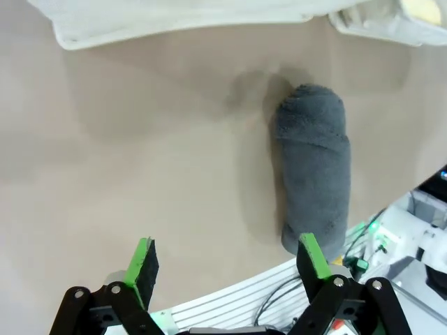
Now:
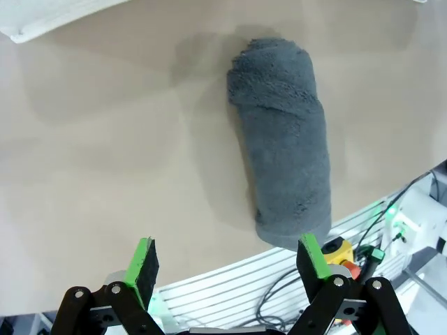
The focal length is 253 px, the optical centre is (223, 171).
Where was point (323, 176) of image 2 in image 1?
[347, 199]
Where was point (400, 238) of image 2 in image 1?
[381, 249]
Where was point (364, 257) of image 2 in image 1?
[349, 267]
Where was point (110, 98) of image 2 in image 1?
[168, 123]
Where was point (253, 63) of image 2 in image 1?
[307, 107]
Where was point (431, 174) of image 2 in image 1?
[409, 192]
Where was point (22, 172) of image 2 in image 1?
[61, 190]
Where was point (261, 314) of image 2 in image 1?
[258, 323]
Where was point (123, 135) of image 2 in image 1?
[177, 159]
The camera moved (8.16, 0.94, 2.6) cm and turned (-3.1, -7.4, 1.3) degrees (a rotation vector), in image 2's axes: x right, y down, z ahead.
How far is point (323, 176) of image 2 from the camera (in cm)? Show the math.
Match in image 1: (347, 199)
Lens distortion: too large to triangulate
Depth ≈ 21.3 cm
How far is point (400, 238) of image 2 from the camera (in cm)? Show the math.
Match in image 1: (381, 249)
Lens distortion: too large to triangulate
Depth ≈ 58.0 cm
